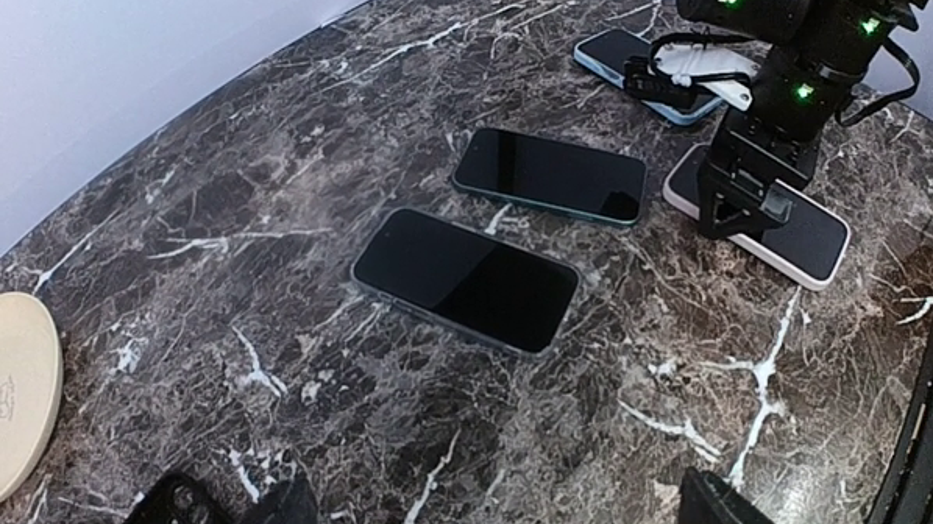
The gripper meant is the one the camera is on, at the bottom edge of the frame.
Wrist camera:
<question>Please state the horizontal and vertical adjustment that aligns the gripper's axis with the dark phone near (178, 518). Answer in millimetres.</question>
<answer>Left 193 millimetres; down 183 millimetres</answer>
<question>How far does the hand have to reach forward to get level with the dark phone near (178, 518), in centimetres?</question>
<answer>9.9 centimetres</answer>
